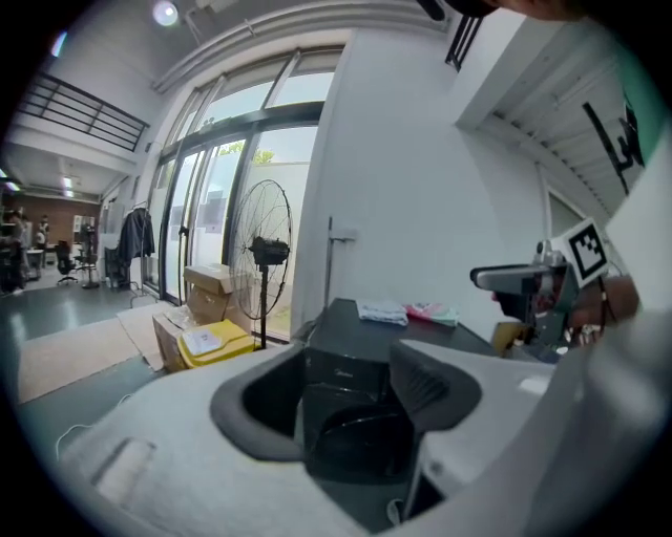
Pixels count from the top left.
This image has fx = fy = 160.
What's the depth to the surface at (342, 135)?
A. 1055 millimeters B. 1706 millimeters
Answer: A. 1055 millimeters
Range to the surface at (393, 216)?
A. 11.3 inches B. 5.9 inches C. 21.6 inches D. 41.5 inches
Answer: D. 41.5 inches
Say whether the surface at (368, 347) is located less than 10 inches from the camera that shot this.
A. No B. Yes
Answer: A. No
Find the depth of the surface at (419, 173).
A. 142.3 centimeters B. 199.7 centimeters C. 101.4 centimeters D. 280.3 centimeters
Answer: C. 101.4 centimeters
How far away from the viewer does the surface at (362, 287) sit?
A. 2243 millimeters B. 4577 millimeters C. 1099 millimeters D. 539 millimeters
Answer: C. 1099 millimeters
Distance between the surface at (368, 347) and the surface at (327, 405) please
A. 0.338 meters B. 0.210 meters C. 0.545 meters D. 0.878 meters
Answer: B. 0.210 meters
